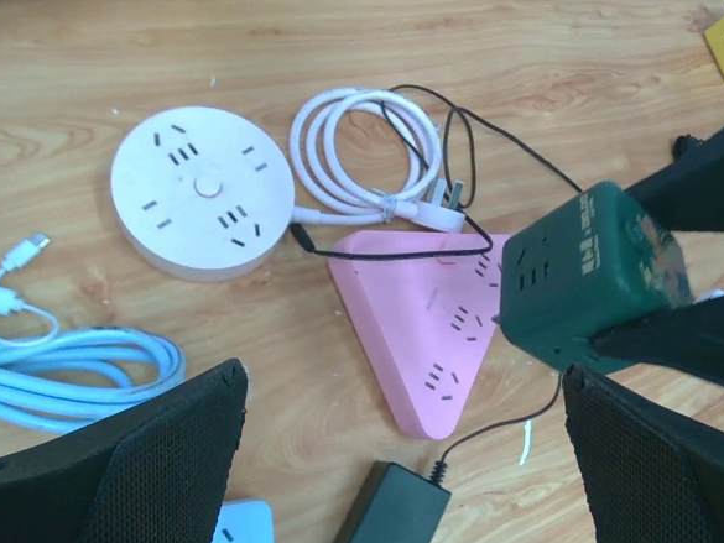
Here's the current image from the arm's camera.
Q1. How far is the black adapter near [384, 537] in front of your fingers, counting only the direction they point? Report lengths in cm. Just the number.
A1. 0.9

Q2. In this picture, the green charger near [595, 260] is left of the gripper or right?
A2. right

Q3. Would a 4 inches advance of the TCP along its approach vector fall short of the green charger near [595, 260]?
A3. no

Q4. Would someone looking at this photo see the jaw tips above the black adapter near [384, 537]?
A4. yes

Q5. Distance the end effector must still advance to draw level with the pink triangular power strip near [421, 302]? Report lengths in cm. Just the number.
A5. 12.9

